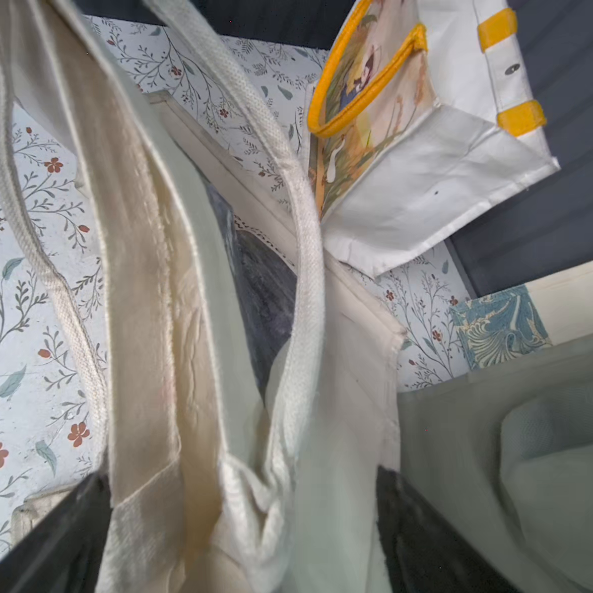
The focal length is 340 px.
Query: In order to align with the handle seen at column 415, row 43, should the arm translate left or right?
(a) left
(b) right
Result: b
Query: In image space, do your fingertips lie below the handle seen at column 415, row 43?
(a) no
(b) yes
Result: b
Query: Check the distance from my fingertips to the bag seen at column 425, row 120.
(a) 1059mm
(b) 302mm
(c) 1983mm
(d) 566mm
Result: b
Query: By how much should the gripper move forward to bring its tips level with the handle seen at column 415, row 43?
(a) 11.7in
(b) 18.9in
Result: a
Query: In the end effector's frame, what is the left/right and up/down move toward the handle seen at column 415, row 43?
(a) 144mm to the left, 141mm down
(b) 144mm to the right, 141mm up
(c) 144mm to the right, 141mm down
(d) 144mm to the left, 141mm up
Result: b
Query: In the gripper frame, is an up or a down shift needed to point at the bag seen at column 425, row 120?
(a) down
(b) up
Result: b
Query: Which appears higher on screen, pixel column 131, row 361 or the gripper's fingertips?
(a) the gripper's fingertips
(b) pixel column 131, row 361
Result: b
